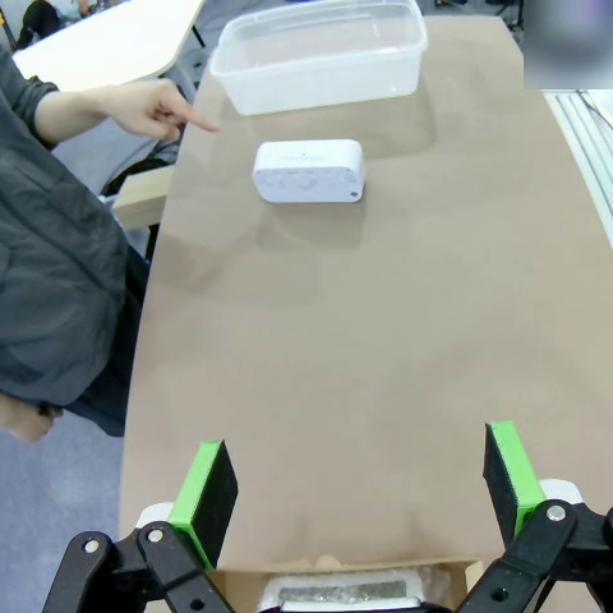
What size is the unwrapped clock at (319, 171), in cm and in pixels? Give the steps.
True size: about 13.6 cm
Edge pixels: (253, 171), (364, 171)
Size in pixels = 364 - 253 = 111 px
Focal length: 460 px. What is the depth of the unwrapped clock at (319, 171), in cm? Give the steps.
Depth = focal length * true size / size in pixels = 460 * 13.6 / 111 = 56.4 cm
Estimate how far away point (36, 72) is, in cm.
100.7
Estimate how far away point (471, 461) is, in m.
0.430
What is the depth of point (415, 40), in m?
0.626
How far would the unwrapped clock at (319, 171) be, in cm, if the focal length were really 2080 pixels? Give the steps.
Depth = focal length * true size / size in pixels = 2080 * 13.6 / 111 = 254.8 cm
